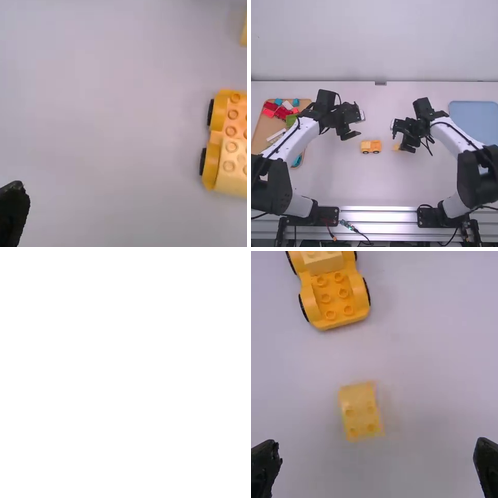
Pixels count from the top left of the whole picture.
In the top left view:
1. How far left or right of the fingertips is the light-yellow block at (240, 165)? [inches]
I'd say 3.3 inches right.
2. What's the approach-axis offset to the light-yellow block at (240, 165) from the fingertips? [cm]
Estimated 8.3 centimetres.
